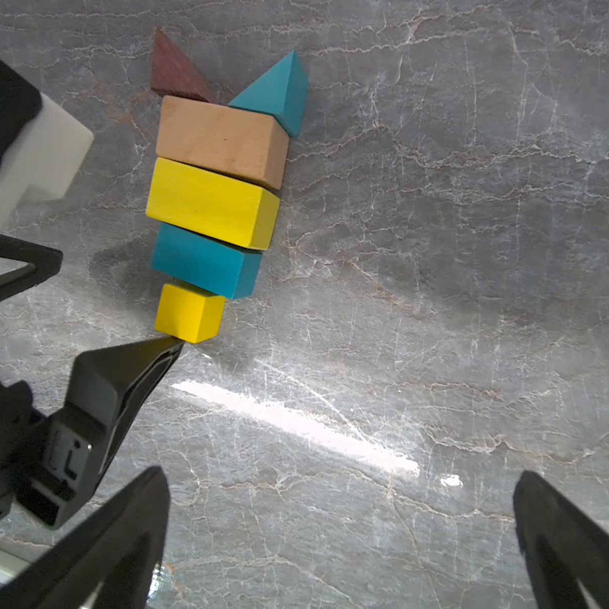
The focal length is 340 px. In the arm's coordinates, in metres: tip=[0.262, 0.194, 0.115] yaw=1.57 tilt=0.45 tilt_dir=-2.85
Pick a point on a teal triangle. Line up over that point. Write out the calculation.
Teal triangle: pixel (275, 96)
Going straight down, the gripper lands at: (363, 381)
Gap right in the image ≈ -0.044 m
Gap up in the image ≈ 0.140 m
Image right, in the arm's axes = (cos(yaw), sin(yaw)) = (cos(1.57), sin(1.57)) = (0.001, 1.000)
Image up, in the arm's axes = (-sin(yaw), cos(yaw)) = (-1.000, 0.001)
Move = gap right · image right + gap up · image up = -0.044 · (0.001, 1.000) + 0.140 · (-1.000, 0.001) = (-0.140, -0.044) m
New position = tip + move = (0.262, 0.194) + (-0.140, -0.044) = (0.122, 0.150) m
Distance to move = √((-0.140)² + (-0.044)²) = 0.147 m
Already lined up (within 0.02 m)? 0.147 ≥ 0.02, so no
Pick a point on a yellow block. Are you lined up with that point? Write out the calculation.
Yellow block: pixel (197, 199)
Going straight down, the gripper lands at: (363, 381)
Gap right in the image ≈ -0.086 m
Gap up in the image ≈ 0.094 m
Image right, in the arm's axes = (cos(yaw), sin(yaw)) = (cos(1.57), sin(1.57)) = (0.001, 1.000)
Image up, in the arm's axes = (-sin(yaw), cos(yaw)) = (-1.000, 0.001)
Move = gap right · image right + gap up · image up = -0.086 · (0.001, 1.000) + 0.094 · (-1.000, 0.001) = (-0.094, -0.086) m
New position = tip + move = (0.262, 0.194) + (-0.094, -0.086) = (0.168, 0.108) m
Distance to move = √((-0.094)² + (-0.086)²) = 0.127 m
Lined up (within 0.02 m)? 0.127 ≥ 0.02, so no
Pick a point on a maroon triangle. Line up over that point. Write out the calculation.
Maroon triangle: pixel (176, 79)
Going straight down, the gripper lands at: (363, 381)
Gap right in the image ≈ -0.096 m
Gap up in the image ≈ 0.151 m
Image right, in the arm's axes = (cos(yaw), sin(yaw)) = (cos(1.57), sin(1.57)) = (0.001, 1.000)
Image up, in the arm's axes = (-sin(yaw), cos(yaw)) = (-1.000, 0.001)
Move = gap right · image right + gap up · image up = -0.096 · (0.001, 1.000) + 0.151 · (-1.000, 0.001) = (-0.151, -0.096) m
New position = tip + move = (0.262, 0.194) + (-0.151, -0.096) = (0.111, 0.098) m
Distance to move = √((-0.151)² + (-0.096)²) = 0.179 m
Already lined up (within 0.02 m)? 0.179 ≥ 0.02, so no
